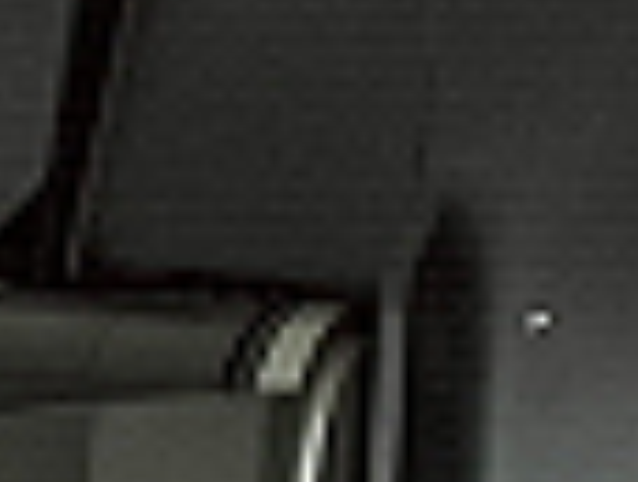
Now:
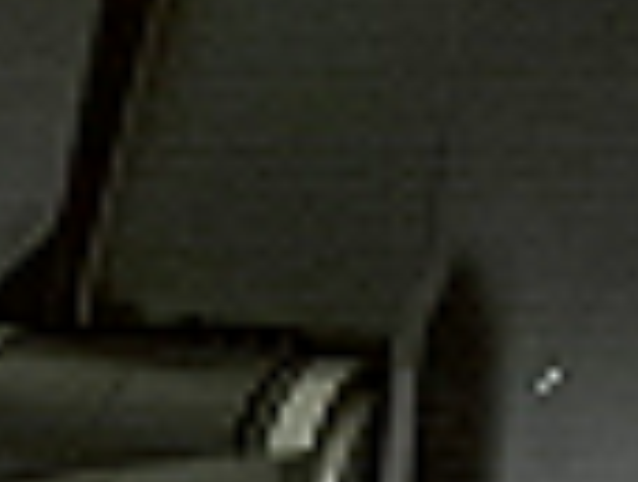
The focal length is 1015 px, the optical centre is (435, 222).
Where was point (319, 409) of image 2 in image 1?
[307, 347]
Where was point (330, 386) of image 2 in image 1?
[318, 327]
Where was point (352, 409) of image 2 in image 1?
[341, 349]
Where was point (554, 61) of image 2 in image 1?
[537, 3]
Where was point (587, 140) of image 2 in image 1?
[572, 80]
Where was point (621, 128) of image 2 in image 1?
[605, 68]
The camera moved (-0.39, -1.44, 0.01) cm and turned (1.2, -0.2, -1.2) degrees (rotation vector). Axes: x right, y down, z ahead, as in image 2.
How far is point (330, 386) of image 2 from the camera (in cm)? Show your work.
In image 1: (318, 327)
Lens distortion: small
Without the rotation = (318, 327) rotated by (-1.2, 0.2, 1.2) degrees = (319, 346)
Parallax in y = 346 - 386 = -40 px
Pixels from centre = 346 - 222 = 124 px
Depth = (focal length × move down - pixels from centre × move ahead) / parallax = (1015 × (-1.44) - 124 × 0.01) / (-40) = (-1461.6 - 1.24) / (-40) = -1462.84 / (-40) = 36.6 cm
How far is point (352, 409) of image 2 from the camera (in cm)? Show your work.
In image 1: (341, 349)
Lens distortion: small
Without the rotation = (341, 349) rotated by (-1.2, 0.2, 1.2) degrees = (341, 369)
Parallax in y = 369 - 409 = -40 px
Pixels from centre = 369 - 222 = 147 px
Depth = (focal length × move down - pixels from centre × move ahead) / parallax = (1015 × (-1.44) - 147 × 0.01) / (-40) = (-1461.6 - 1.47) / (-40) = -1463.07 / (-40) = 36.6 cm
